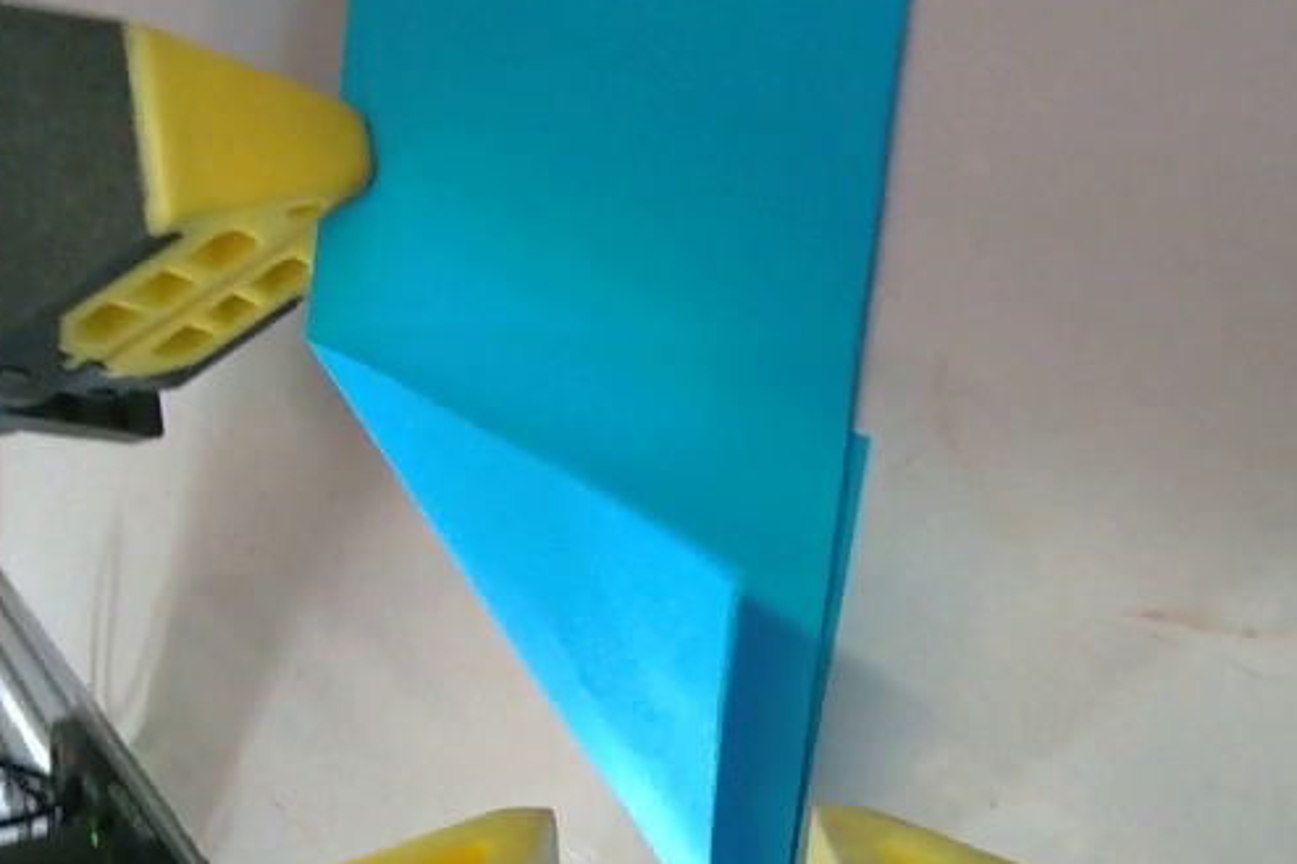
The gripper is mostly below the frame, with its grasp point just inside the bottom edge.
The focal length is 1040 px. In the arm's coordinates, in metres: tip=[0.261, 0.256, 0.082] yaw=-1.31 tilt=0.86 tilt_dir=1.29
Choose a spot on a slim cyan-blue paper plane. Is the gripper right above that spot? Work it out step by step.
Slim cyan-blue paper plane: pixel (589, 295)
Going straight down, the gripper lands at: (1046, 707)
Error right in the picture ≈ -0.073 m
Error up in the picture ≈ 0.062 m
Picture right, in the arm's axes = (cos(yaw), sin(yaw)) = (cos(-1.31), sin(-1.31)) = (0.258, -0.966)
Picture up, in the arm's axes = (-sin(yaw), cos(yaw)) = (0.966, 0.258)
Move = error right × picture right + error up × picture up = -0.073 × (0.258, -0.966) + 0.062 × (0.966, 0.258) = (0.041, 0.087) m
New position = tip + move = (0.261, 0.256) + (0.041, 0.087) = (0.302, 0.343) m
Length of the move = √(0.041² + 0.087²) = 0.096 m
Lined up (within 0.02 m)? 0.096 ≥ 0.02, so no
